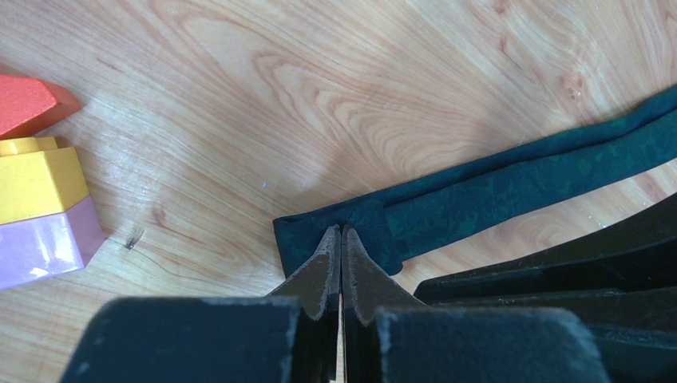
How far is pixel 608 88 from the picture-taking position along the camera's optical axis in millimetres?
252

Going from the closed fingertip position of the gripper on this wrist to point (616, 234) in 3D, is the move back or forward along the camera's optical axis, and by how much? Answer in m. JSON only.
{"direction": "back", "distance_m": 0.037}

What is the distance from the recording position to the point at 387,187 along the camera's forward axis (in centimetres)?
18.7

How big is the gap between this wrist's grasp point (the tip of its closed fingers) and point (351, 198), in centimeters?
3.6

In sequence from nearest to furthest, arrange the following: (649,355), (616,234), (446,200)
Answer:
(649,355)
(616,234)
(446,200)

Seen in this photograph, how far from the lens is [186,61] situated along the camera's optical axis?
0.139 m

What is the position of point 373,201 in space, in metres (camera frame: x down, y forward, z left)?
(0.004, 0.178, -0.015)

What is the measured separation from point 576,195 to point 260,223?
0.213 meters

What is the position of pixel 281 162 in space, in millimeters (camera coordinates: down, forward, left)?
(-15, 163, 30)

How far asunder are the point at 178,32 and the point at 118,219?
79 mm

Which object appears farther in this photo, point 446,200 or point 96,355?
point 446,200

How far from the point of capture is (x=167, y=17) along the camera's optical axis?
0.439ft

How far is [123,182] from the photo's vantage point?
0.451 feet

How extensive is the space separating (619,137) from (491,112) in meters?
0.123

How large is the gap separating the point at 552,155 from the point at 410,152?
0.109 metres

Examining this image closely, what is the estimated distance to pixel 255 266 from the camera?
0.545ft

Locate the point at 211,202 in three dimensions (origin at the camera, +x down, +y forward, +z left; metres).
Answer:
(0.004, 0.153, 0.059)

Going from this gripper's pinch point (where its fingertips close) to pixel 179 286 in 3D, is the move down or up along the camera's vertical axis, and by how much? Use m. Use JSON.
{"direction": "down", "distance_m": 0.024}

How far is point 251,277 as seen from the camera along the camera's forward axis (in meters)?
0.167

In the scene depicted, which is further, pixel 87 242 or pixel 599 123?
pixel 599 123

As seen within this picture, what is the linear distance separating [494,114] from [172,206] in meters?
0.186

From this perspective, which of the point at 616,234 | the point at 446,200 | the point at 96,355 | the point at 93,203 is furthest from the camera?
the point at 446,200

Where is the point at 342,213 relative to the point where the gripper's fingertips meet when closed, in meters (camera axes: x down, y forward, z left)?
(-0.008, 0.021, 0.000)

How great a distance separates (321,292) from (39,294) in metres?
0.126

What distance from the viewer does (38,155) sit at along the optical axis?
100 millimetres

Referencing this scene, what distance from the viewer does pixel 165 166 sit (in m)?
0.143
